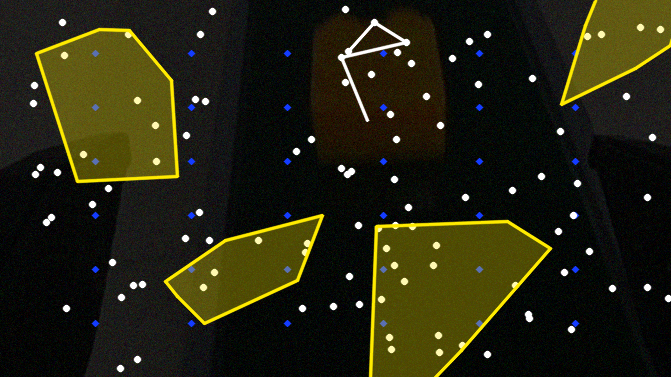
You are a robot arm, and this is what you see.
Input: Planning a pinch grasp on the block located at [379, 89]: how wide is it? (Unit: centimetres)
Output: Approx. 2.9 cm.
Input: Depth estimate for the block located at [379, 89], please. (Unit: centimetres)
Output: Approx. 15.2 cm.
